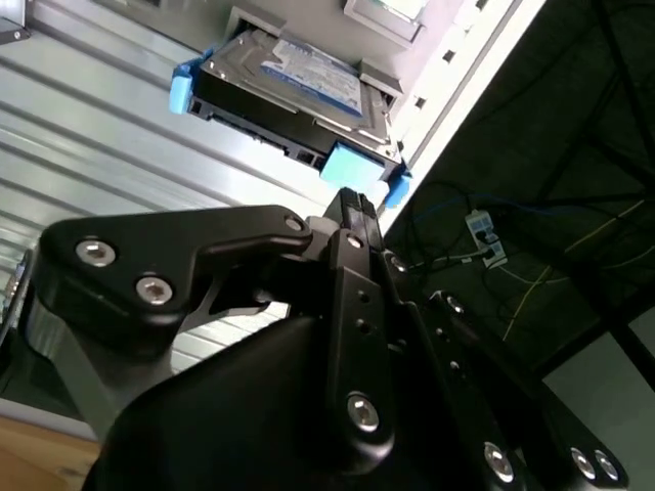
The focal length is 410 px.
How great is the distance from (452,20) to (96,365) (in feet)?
1.027

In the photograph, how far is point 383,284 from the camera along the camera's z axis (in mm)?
118

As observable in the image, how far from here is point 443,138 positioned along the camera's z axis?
34.5 centimetres

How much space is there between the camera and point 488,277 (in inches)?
57.63

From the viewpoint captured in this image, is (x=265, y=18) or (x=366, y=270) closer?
(x=366, y=270)

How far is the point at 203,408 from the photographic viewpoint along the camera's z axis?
0.199 ft

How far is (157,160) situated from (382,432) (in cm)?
36.0

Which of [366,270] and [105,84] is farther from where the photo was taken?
[105,84]

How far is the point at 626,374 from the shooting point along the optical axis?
1.384 meters

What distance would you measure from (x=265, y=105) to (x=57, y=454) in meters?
1.140

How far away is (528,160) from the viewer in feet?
3.980

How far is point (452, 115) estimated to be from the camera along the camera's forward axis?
1.091 feet

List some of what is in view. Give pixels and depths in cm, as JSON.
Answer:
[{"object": "disk", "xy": [307, 73], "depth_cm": 23.4}]

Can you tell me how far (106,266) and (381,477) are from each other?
2.28 inches

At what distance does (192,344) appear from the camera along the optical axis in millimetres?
510

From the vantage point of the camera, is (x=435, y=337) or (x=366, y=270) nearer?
(x=435, y=337)

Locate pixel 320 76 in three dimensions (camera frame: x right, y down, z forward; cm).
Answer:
(-0.3, -10.0, 24.1)

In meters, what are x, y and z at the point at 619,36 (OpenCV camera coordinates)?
(0.747, -0.529, 1.021)
